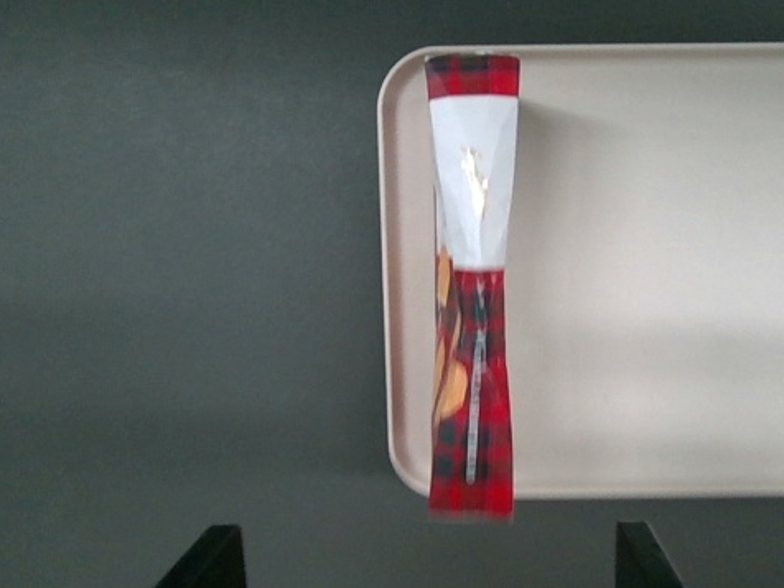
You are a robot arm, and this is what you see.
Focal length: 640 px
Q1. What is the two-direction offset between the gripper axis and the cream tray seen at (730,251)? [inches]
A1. Right 6.5 inches / up 2.3 inches.

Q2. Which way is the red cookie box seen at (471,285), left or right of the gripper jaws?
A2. Right.

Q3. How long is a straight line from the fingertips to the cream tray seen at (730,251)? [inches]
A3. 11.2 inches.

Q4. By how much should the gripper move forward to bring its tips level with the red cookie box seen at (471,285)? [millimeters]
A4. 125 millimeters.

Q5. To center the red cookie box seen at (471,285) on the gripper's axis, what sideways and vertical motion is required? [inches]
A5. Right 0.5 inches / up 1.9 inches.

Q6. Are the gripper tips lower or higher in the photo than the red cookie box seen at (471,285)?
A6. Lower.

